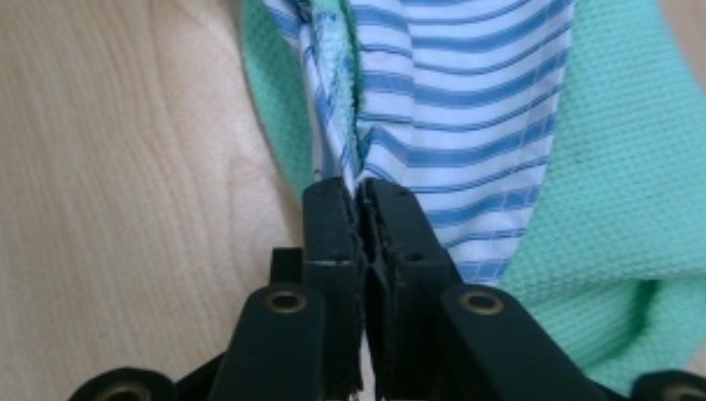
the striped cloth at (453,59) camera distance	13.7 cm
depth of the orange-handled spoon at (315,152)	not in frame
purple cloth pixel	no purple cloth visible
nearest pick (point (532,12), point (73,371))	point (73,371)
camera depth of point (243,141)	13.4 cm
